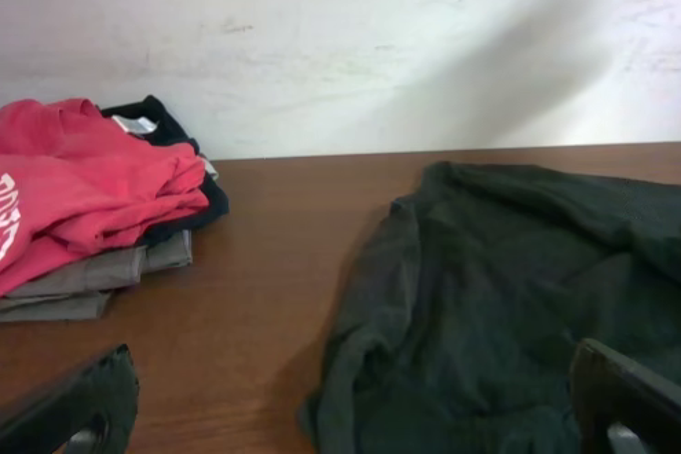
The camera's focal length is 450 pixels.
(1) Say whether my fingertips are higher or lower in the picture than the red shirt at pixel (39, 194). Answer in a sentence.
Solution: The fingertips are lower in the picture.
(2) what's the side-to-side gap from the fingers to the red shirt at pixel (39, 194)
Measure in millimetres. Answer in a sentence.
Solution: Compared with the fingertips, the red shirt at pixel (39, 194) sits off to the side by 246 millimetres left.
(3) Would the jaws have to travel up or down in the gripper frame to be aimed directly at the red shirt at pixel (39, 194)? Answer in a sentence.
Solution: In gripper coordinates, pointing straight at the red shirt at pixel (39, 194) requires the gripper to move down.
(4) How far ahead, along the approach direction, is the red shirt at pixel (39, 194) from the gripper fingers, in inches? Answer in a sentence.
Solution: The gripper's remaining advance to be level with the red shirt at pixel (39, 194) is 9.5 inches.
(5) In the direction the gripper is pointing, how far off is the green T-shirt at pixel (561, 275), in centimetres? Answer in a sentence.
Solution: For the fingertips to be even with the green T-shirt at pixel (561, 275), the arm must advance 26.3 centimetres.
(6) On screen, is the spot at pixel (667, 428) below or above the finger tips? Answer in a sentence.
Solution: In the picture, the spot at pixel (667, 428) is below the finger tips.
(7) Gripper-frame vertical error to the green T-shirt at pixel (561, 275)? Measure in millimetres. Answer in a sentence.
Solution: The up/down offset of the green T-shirt at pixel (561, 275) from the tool axis, in the gripper frame, is 160 millimetres down.
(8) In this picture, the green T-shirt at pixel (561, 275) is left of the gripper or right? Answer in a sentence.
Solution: The side of the gripper that the green T-shirt at pixel (561, 275) is on is the right.
